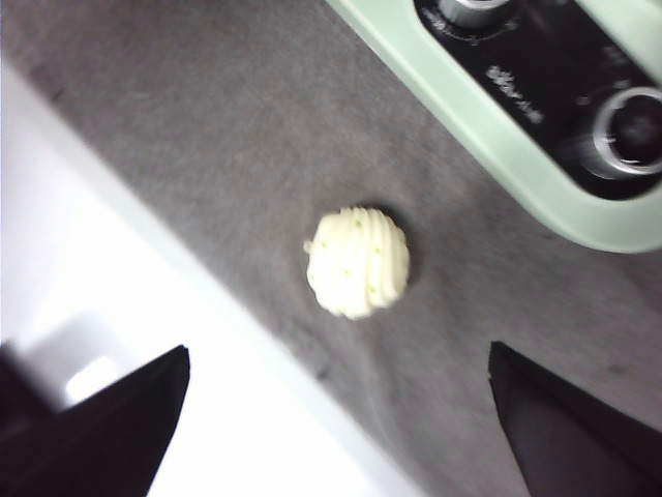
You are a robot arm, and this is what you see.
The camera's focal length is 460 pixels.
**Quick one: depth of the ridged bun @ (x=357, y=261)? I need it in centimeters. No need to be exact. Number only.**
24

**Quick one: depth of point (x=88, y=393)? I need it in centimeters. No need to be exact. Number only.**
29

**Quick one: depth of point (x=487, y=469)? I need it in centimeters. No need to be exact. Number only.**
26

**Quick one: depth of point (x=574, y=55)? I need it in centimeters. No need to be exact. Number only.**
19

**Quick one: depth of point (x=488, y=61)? I need it in centimeters. No need to be exact. Number only.**
19

**Quick one: depth of point (x=140, y=404)? I need it in centimeters. No need to be exact. Number only.**
10

**Tell me how far into the scene point (x=142, y=55) sits, measured from the camera. I need it in centimeters. No need to be exact. Number only.**
27

